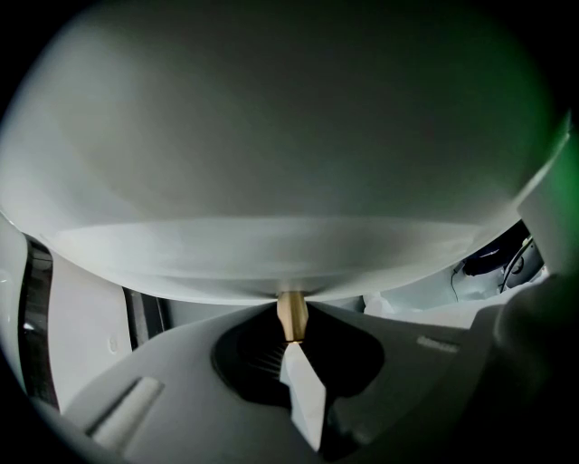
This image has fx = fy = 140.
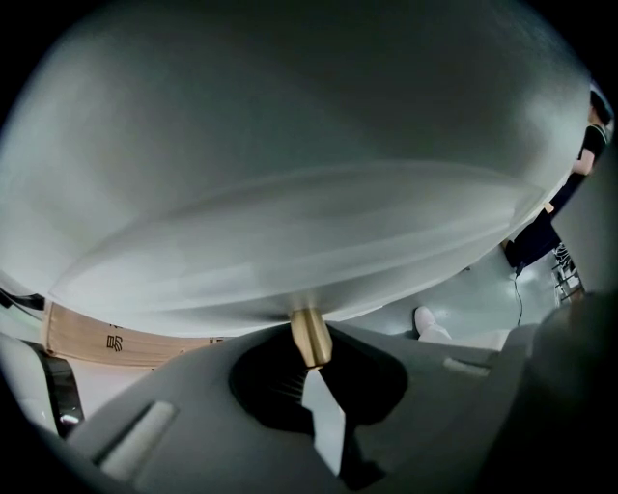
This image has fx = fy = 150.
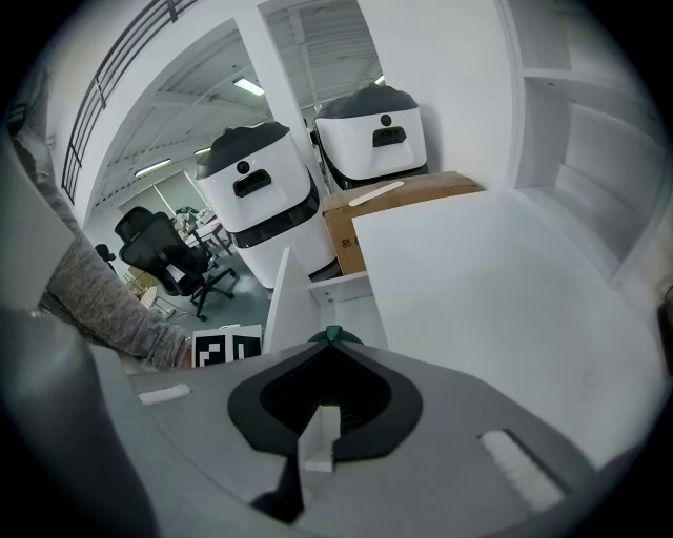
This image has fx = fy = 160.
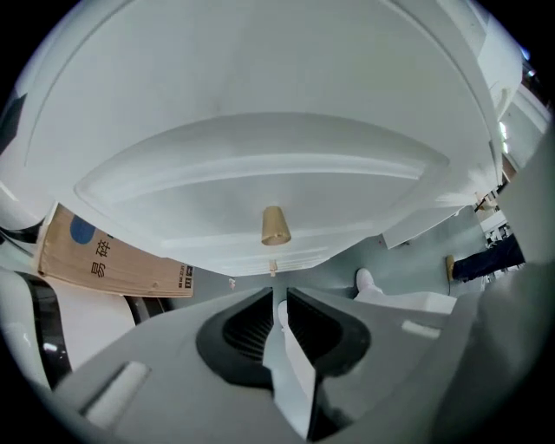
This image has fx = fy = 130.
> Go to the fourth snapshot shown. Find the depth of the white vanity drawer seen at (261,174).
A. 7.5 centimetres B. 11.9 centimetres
A
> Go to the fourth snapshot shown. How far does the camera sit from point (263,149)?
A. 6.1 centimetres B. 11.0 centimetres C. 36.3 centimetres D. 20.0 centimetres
A
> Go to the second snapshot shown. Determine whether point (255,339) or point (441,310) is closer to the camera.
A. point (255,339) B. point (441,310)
A
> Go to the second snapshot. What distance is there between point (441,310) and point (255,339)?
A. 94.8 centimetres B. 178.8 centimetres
A
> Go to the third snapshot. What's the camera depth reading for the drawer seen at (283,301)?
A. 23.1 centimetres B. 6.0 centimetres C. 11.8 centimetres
A
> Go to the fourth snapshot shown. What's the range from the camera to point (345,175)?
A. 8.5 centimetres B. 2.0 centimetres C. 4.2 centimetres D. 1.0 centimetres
A
